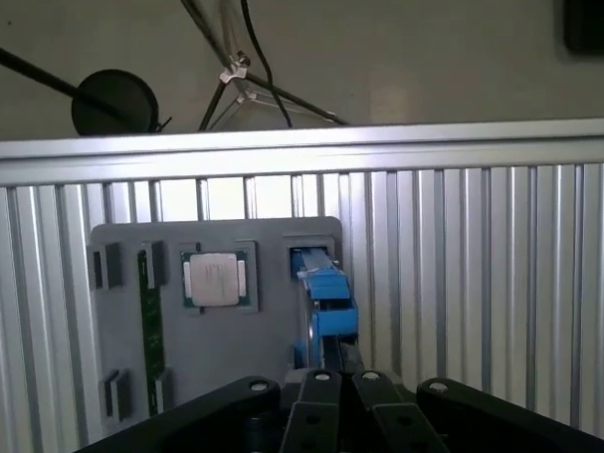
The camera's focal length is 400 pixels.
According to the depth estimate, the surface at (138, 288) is 11.8 inches from the camera.
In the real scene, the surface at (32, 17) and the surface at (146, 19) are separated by 13.2 inches, point to point.
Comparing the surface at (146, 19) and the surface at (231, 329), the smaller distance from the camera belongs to the surface at (231, 329).
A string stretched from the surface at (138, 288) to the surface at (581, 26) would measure 54.1 inches.
